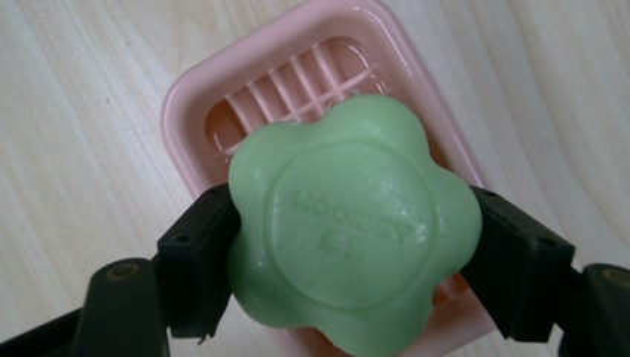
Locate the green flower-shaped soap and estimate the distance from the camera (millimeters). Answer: x=352, y=226, 70 mm
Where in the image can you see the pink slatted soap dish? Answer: x=225, y=97
